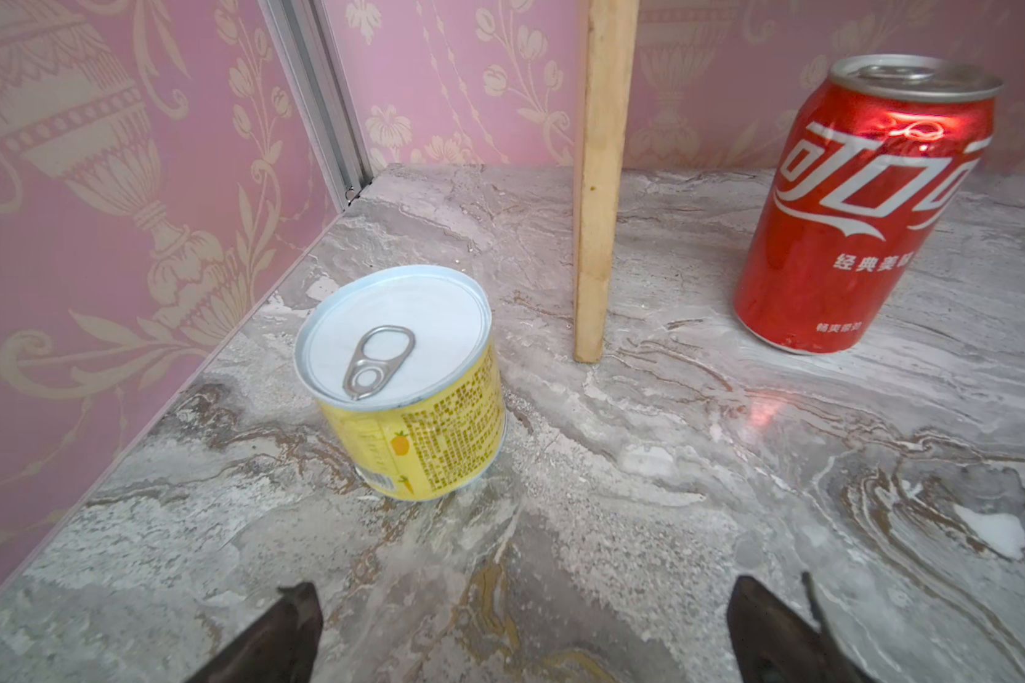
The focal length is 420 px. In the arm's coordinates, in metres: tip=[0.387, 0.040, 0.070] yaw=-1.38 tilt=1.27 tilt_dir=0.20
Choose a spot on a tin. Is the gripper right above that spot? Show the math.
Tin: pixel (393, 358)
Where the gripper would land: (532, 666)
Gap right in the picture ≈ -0.048 m
Gap up in the picture ≈ 0.077 m
Picture right, in the arm's axes = (cos(yaw), sin(yaw)) = (cos(-1.38), sin(-1.38)) = (0.190, -0.982)
Picture up, in the arm's axes = (-sin(yaw), cos(yaw)) = (0.982, 0.190)
Move = gap right × picture right + gap up × picture up = -0.048 × (0.190, -0.982) + 0.077 × (0.982, 0.190) = (0.066, 0.062) m
Goal = tip + move = (0.387, 0.040) + (0.066, 0.062) = (0.453, 0.102) m
Distance to move = √(0.066² + 0.062²) = 0.091 m
Lined up (within 0.02 m)? 0.091 ≥ 0.02, so no
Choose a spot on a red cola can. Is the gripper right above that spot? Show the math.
Red cola can: pixel (890, 134)
Where the gripper would land: (532, 666)
Gap right in the picture ≈ 0.132 m
Gap up in the picture ≈ 0.126 m
Picture right, in the arm's axes = (cos(yaw), sin(yaw)) = (cos(-1.38), sin(-1.38)) = (0.190, -0.982)
Picture up, in the arm's axes = (-sin(yaw), cos(yaw)) = (0.982, 0.190)
Move = gap right × picture right + gap up × picture up = 0.132 × (0.190, -0.982) + 0.126 × (0.982, 0.190) = (0.149, -0.106) m
Goal = tip + move = (0.387, 0.040) + (0.149, -0.106) = (0.536, -0.066) m
Distance to move = √(0.149² + (-0.106)²) = 0.183 m
Lined up (within 0.02 m)? 0.183 ≥ 0.02, so no
